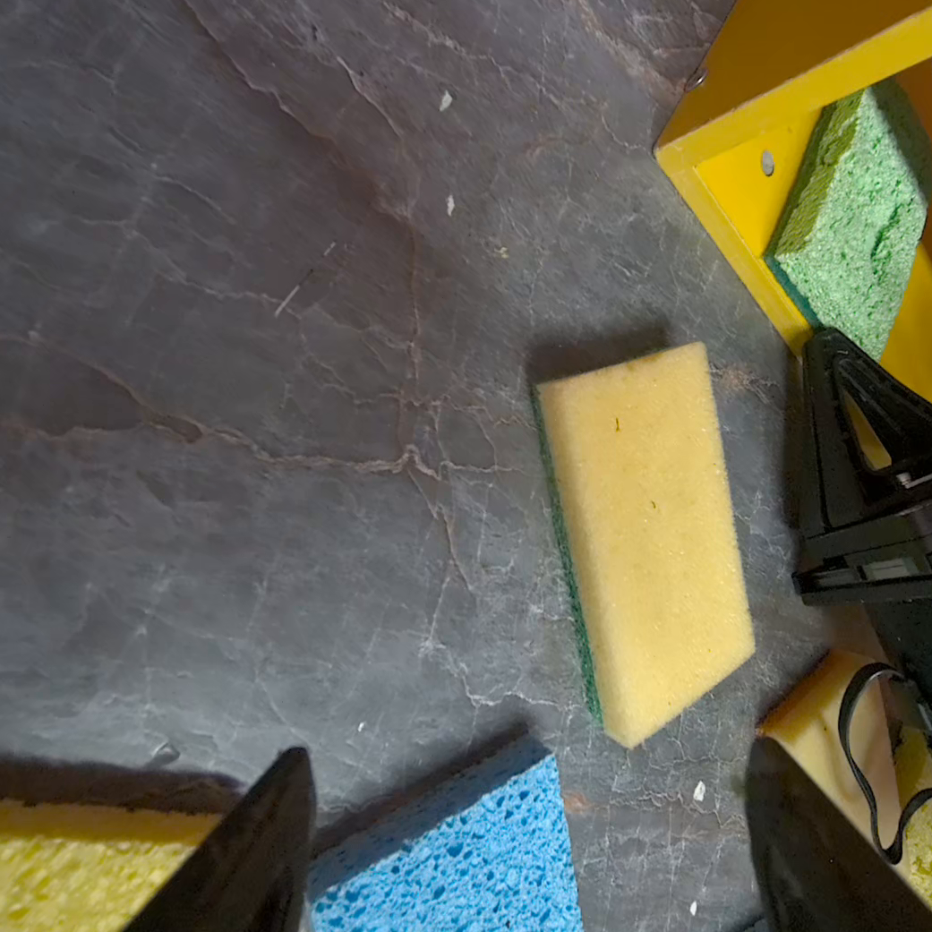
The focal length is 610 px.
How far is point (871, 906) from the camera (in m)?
0.063
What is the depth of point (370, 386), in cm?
17.2
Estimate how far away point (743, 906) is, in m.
0.265
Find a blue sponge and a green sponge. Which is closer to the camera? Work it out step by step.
Blue sponge: pixel (450, 887), depth ≈ 16.9 cm
Green sponge: pixel (850, 226), depth ≈ 25.6 cm
Compare the depths: 16.9 < 25.6
Closer: blue sponge
